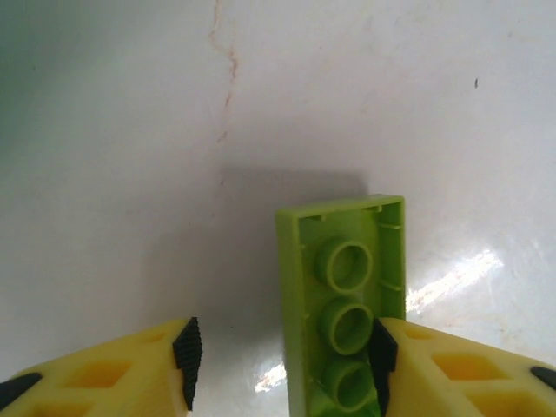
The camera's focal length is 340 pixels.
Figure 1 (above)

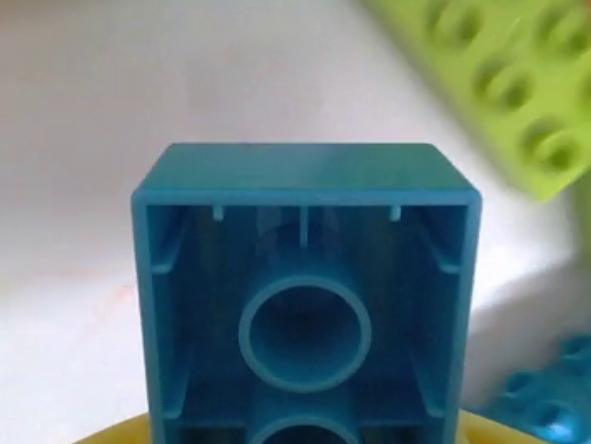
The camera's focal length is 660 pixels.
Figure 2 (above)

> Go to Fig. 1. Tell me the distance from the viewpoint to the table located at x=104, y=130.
8.9 cm
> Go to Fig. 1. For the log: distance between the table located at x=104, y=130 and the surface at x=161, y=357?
5.9 cm
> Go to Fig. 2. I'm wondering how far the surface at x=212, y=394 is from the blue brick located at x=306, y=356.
1.3 cm
